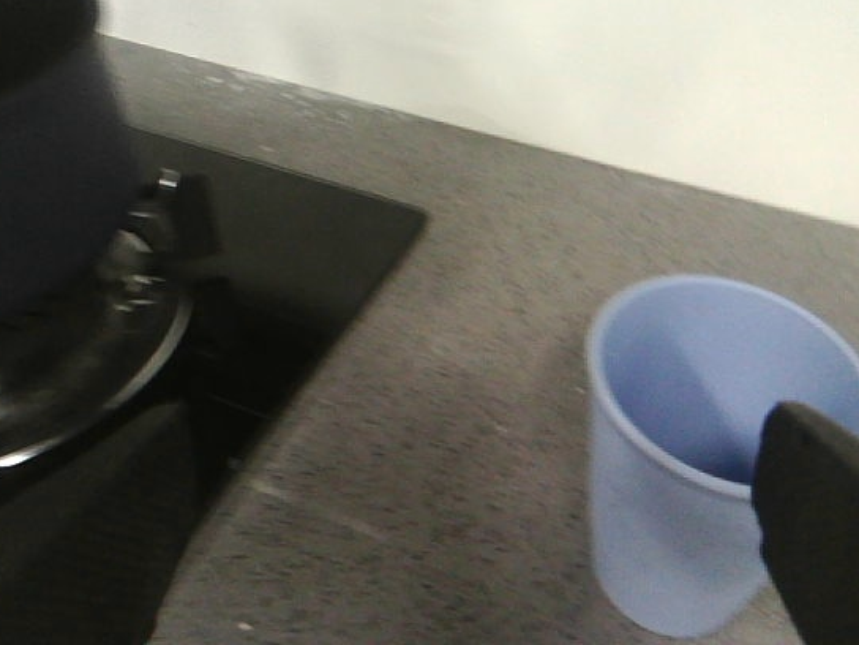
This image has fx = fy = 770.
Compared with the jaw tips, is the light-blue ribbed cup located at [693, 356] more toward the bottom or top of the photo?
top
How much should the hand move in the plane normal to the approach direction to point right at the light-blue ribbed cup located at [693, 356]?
right by 0.072 metres and down by 0.056 metres
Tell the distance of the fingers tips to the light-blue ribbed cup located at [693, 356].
0.163 metres
